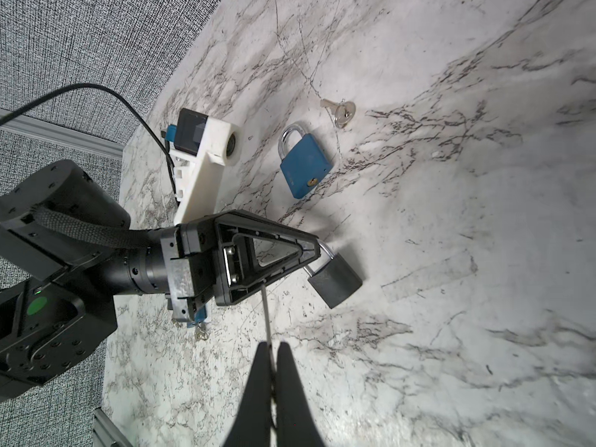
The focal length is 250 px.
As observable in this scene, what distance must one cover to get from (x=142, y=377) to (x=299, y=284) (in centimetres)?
43.2

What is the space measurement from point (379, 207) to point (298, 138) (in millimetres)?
113

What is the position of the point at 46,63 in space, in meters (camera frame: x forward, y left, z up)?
(0.516, 0.581, 0.346)

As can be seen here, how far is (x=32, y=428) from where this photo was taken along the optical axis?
57.0 cm

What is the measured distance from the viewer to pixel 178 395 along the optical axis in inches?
14.28

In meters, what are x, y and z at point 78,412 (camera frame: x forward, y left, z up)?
(0.634, 0.585, -0.474)

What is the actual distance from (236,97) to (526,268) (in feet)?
1.131

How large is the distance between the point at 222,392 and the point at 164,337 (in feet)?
0.603

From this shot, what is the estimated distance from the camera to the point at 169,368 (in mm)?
392

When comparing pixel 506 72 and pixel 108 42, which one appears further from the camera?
pixel 108 42

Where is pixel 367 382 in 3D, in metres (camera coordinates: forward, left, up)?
(0.188, -0.049, -0.106)

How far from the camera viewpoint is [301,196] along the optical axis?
23.8 cm

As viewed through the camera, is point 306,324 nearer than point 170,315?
Yes

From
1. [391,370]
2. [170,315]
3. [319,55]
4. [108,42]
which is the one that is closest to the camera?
[391,370]

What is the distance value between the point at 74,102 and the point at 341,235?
32.92 inches

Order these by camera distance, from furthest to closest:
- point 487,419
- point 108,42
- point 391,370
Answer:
point 108,42 > point 391,370 > point 487,419

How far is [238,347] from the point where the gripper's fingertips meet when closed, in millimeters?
215

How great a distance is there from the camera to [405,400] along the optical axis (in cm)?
17.1

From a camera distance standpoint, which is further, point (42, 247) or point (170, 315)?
point (170, 315)

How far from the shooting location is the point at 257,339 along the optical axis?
26.6 cm

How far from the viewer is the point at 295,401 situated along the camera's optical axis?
0.067m

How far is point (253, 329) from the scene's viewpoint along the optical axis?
27.2cm

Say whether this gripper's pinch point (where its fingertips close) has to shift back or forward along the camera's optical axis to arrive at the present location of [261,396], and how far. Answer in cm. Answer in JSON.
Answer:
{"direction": "back", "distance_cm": 2.8}

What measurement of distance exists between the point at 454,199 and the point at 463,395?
0.346ft

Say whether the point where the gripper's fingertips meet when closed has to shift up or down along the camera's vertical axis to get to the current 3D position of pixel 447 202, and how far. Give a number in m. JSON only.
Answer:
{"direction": "up", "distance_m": 0.060}

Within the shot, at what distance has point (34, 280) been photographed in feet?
0.584

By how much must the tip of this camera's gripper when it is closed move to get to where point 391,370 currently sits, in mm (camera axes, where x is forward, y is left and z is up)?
(83, -72, -46)
